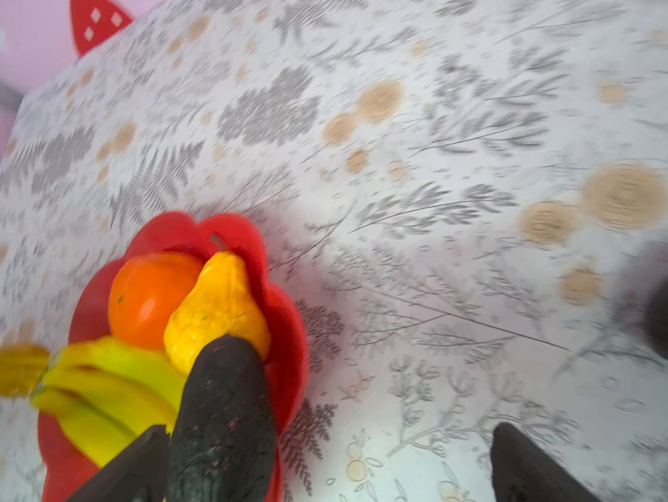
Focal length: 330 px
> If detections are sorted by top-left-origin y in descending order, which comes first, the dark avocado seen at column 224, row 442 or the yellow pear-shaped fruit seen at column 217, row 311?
the dark avocado
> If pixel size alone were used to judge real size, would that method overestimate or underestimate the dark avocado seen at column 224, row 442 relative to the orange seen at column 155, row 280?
overestimate
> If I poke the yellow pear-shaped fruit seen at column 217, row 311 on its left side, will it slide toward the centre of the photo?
yes
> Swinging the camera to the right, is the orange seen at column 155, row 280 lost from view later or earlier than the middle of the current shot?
earlier
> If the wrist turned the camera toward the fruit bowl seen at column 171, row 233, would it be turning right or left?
left
